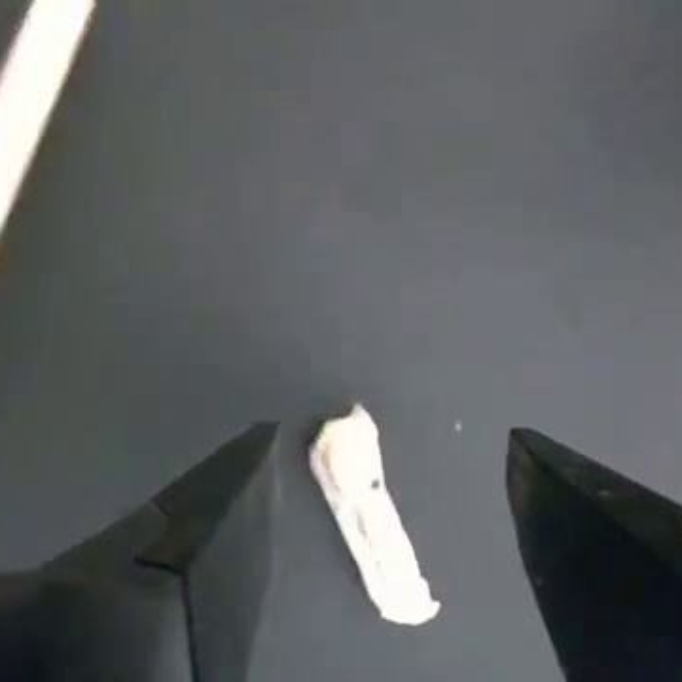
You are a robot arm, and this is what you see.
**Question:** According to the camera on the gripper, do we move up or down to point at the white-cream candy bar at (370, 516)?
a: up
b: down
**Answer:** b

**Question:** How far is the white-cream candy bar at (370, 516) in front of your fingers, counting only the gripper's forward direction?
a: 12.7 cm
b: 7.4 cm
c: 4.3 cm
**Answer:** b

